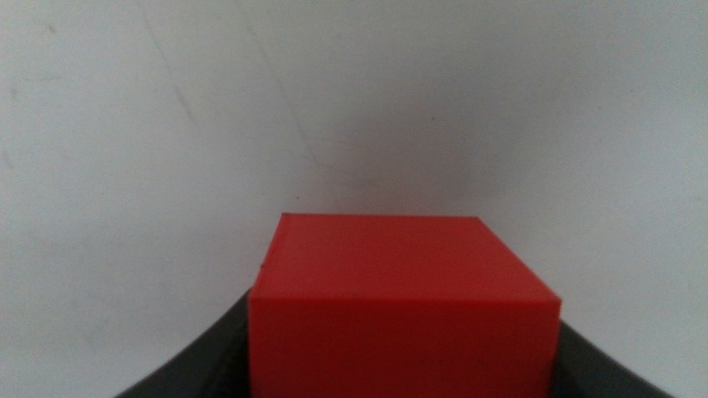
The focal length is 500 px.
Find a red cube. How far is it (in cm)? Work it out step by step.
Pixel: (402, 310)
Edge pixels: (249, 306), (560, 306)
Size in the image = 560 - 249 = 311 px
Actual size: about 5.4 cm
Distance = focal length * actual size / size in the image = 500 * 5.4 / 311 = 8.7 cm
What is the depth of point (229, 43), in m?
0.135
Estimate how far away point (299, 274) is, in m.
0.095
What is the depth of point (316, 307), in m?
0.086
